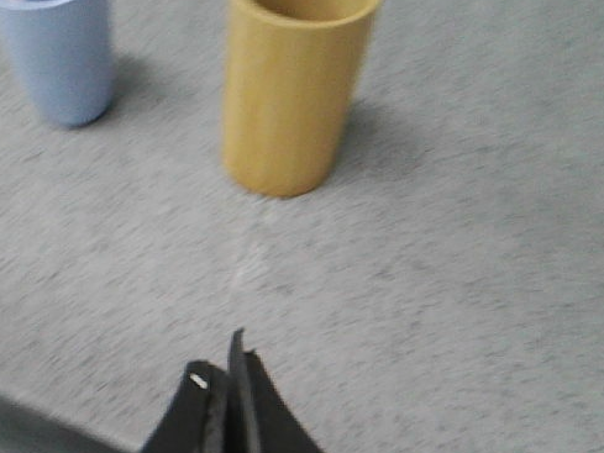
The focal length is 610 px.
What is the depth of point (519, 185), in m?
0.414
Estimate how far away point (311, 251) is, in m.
0.381
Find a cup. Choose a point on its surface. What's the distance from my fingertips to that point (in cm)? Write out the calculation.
Where the fingertips would meet: at (229, 405), depth ≈ 11.7 cm
Cup: at (300, 11), depth ≈ 37.1 cm
Ahead = object depth - fingertip depth = 37.1 - 11.7 = 25.4 cm
Right of the fingertips ≈ 5.0 cm
Down from the fingertips ≈ -17.0 cm
Distance = √(ahead² + right² + down²) = √(25.4² + 5.0² + (-17.0)²) = 31.0 cm
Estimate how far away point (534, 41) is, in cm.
50.7
